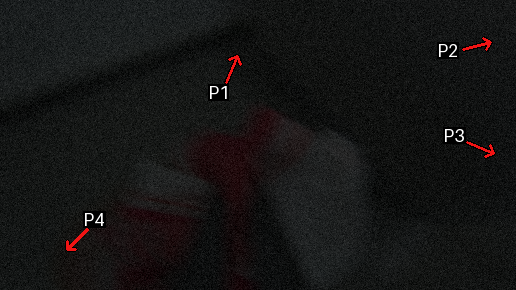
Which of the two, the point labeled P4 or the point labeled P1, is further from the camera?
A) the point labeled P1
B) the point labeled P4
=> A
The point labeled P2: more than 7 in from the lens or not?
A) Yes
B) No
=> A
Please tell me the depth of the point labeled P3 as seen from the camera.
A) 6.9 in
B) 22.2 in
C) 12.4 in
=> C
